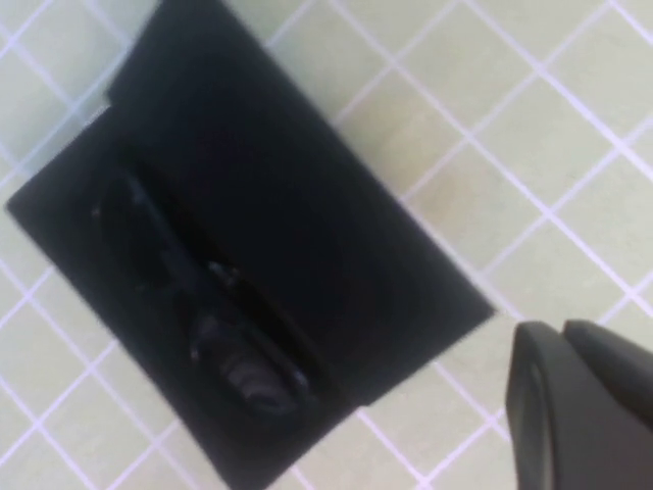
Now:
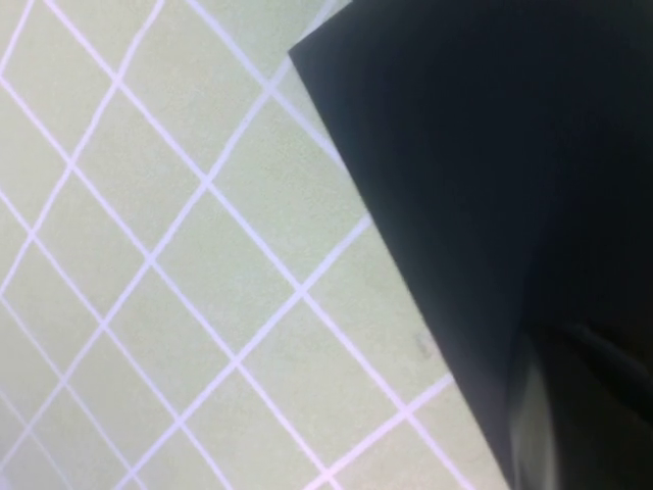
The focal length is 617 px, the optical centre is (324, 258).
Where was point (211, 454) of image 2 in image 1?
out of view
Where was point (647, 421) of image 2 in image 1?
on the gripper
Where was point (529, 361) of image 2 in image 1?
on the gripper
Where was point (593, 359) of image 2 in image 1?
on the gripper
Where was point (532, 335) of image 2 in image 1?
on the gripper
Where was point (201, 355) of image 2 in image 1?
out of view
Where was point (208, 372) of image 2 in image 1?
out of view
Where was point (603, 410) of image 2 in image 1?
on the gripper
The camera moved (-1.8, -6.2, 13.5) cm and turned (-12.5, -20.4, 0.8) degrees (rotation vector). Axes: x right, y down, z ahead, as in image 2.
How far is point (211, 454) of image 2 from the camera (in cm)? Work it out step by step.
Same point in image 1: out of view, so can't triangulate
Depth ≈ 24.4 cm
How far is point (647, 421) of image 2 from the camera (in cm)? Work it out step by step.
Same point in image 1: it moves with the camera, so can't triangulate
Depth ≈ 8.3 cm
